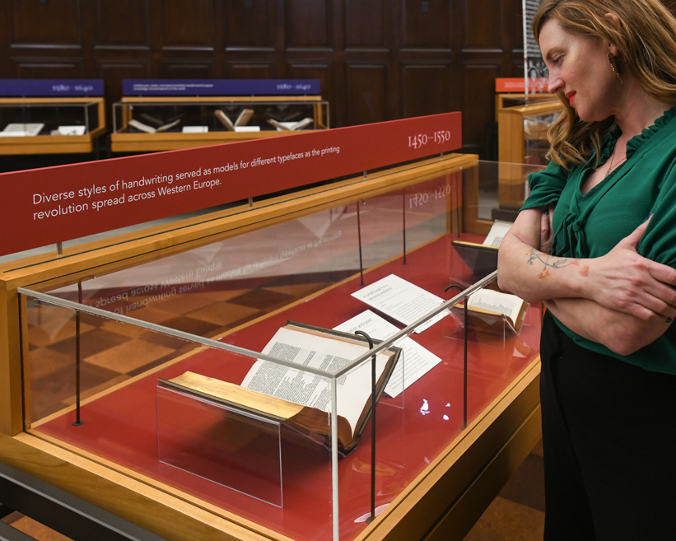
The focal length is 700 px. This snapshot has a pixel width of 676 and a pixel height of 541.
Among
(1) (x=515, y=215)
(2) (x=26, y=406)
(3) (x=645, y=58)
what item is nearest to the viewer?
(3) (x=645, y=58)

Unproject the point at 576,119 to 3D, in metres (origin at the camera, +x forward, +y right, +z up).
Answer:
(1.31, 0.44, 0.28)

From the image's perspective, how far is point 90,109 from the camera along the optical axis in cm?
687

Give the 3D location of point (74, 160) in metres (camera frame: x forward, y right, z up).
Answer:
(7.46, -2.82, 1.18)

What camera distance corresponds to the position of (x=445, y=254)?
8.44 ft

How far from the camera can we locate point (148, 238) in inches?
73.2

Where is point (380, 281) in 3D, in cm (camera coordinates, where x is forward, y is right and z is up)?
(224, 14, -3)

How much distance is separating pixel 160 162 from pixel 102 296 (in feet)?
1.52

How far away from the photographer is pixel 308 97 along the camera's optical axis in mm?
7452

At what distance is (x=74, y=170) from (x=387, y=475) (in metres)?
0.96

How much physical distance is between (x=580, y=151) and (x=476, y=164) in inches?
87.8

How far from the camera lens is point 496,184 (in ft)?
10.5

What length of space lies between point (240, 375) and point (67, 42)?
7297 mm

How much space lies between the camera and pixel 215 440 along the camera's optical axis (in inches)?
51.4

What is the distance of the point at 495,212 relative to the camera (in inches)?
120

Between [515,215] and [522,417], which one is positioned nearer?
[522,417]

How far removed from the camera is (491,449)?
1602 millimetres

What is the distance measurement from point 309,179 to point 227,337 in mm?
1031

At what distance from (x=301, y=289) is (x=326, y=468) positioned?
39.0 inches

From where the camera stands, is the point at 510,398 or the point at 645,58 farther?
the point at 510,398

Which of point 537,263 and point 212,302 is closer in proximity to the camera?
point 537,263

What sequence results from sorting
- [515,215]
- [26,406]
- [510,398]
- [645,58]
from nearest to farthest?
[645,58], [26,406], [510,398], [515,215]

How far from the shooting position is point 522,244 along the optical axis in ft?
4.31
